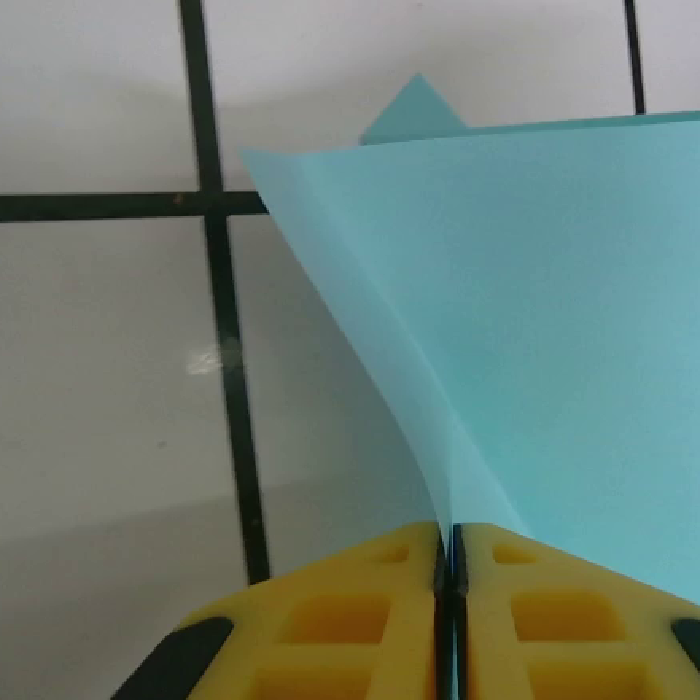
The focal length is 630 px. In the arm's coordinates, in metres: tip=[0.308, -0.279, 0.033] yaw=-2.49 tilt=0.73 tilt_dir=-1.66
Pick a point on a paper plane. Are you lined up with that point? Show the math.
Paper plane: pixel (606, 334)
Spot straight below the gripper: (381, 514)
Error right in the picture ≈ 0.055 m
Error up in the picture ≈ 0.034 m
Picture right, in the arm's axes = (cos(yaw), sin(yaw)) = (cos(-2.49), sin(-2.49)) = (-0.795, -0.606)
Picture up, in the arm's axes = (-sin(yaw), cos(yaw)) = (0.606, -0.795)
Move = error right × picture right + error up × picture up = 0.055 × (-0.795, -0.606) + 0.034 × (0.606, -0.795) = (-0.023, -0.060) m
Goal = tip + move = (0.308, -0.279) + (-0.023, -0.060) = (0.285, -0.339) m
Length of the move = √((-0.023)² + (-0.060)²) = 0.064 m
Lined up (within 0.02 m)? 0.064 ≥ 0.02, so no
